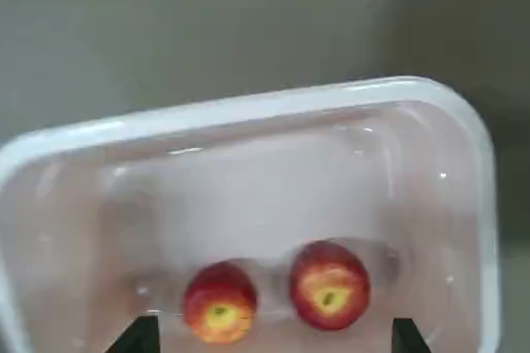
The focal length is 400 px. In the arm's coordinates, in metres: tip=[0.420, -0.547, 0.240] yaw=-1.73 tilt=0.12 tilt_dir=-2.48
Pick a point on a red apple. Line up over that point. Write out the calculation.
Red apple: at (330, 281)
Where the gripper would land: (273, 196)
Error right in the picture ~ 0.049 m
Error up in the picture ~ -0.068 m
Picture right, in the arm's axes = (cos(yaw), sin(yaw)) = (cos(-1.73), sin(-1.73)) = (-0.159, -0.987)
Picture up, in the arm's axes = (-sin(yaw), cos(yaw)) = (0.987, -0.159)
Move = error right * picture right + error up * picture up = 0.049 * (-0.159, -0.987) + (-0.068) * (0.987, -0.159) = (-0.075, -0.038) m
New position = tip + move = (0.420, -0.547) + (-0.075, -0.038) = (0.345, -0.585) m
Distance to move = sqrt((-0.075)**2 + (-0.038)**2) = 0.084 m
Lined up to begin with (within 0.02 m)? 0.084 >= 0.02, so no
